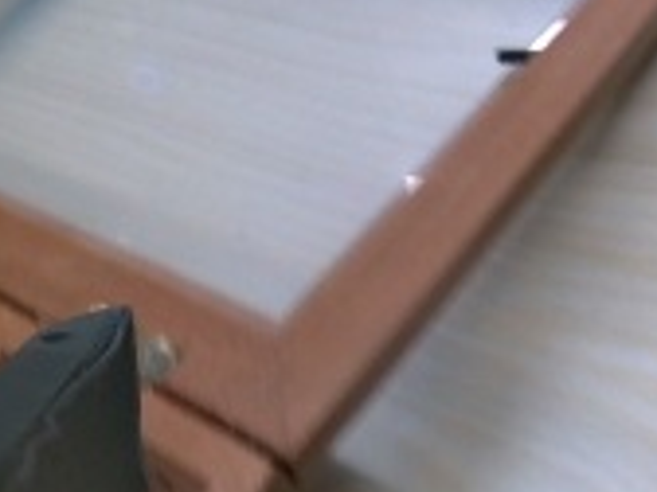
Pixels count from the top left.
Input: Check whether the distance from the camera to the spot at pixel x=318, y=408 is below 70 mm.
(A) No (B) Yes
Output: (A)
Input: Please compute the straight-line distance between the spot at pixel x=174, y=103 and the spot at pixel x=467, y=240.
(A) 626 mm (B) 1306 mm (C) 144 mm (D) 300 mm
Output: (C)
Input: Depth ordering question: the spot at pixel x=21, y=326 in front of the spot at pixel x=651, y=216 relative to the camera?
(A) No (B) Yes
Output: (B)
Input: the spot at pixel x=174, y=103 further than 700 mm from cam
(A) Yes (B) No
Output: (B)
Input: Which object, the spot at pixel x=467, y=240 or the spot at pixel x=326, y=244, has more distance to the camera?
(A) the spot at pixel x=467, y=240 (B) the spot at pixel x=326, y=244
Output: (B)
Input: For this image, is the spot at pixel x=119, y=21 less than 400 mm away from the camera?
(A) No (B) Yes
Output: (B)
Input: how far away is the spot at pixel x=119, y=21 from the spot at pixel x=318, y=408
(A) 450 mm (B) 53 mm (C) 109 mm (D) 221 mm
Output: (D)
